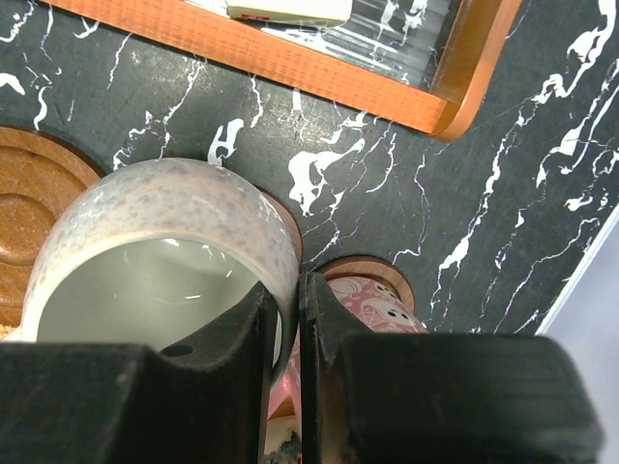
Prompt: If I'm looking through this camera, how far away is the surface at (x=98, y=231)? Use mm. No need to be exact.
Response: 100mm

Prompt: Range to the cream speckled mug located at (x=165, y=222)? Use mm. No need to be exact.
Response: 102mm

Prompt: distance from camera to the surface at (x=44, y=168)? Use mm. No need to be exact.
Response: 192mm

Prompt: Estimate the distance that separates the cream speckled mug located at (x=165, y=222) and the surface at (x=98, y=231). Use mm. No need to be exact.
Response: 17mm

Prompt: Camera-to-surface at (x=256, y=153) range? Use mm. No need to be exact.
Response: 221mm

